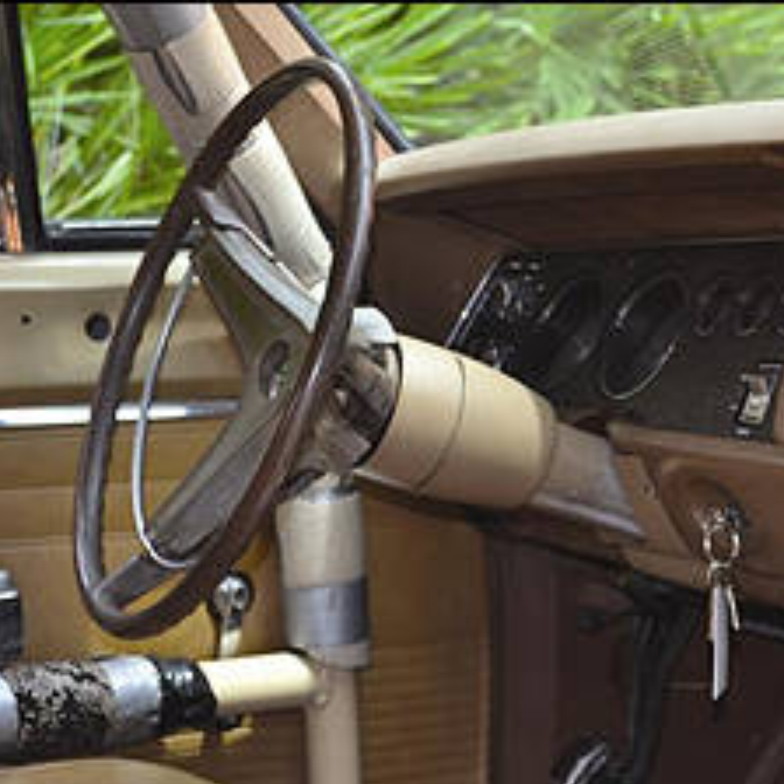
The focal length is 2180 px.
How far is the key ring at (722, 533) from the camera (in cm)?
198.2
